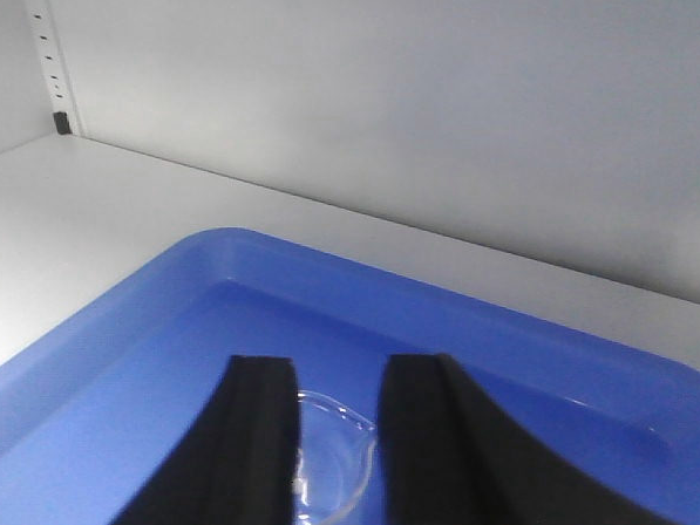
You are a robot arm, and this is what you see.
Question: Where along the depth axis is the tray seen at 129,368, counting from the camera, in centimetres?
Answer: ~33.3 cm

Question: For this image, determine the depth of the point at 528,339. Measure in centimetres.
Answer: ~32.6 cm

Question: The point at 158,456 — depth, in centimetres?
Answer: ~28.8 cm

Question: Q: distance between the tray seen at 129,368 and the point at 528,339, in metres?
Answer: ~0.225 m

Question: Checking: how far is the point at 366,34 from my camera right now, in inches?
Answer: ~16.2 in

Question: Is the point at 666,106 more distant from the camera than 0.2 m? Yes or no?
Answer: yes

